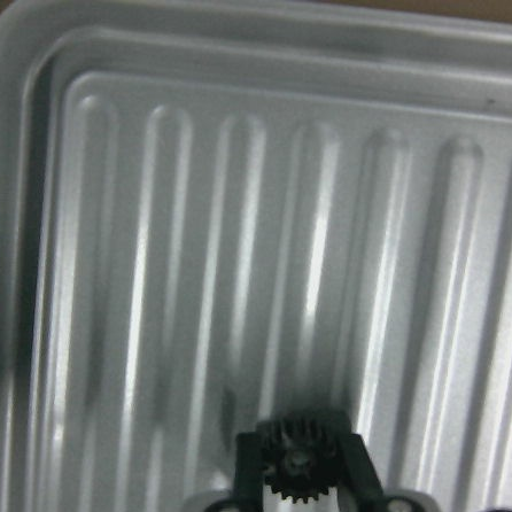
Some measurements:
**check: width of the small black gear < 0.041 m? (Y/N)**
Y.

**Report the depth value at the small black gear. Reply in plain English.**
Approximately 0.145 m.

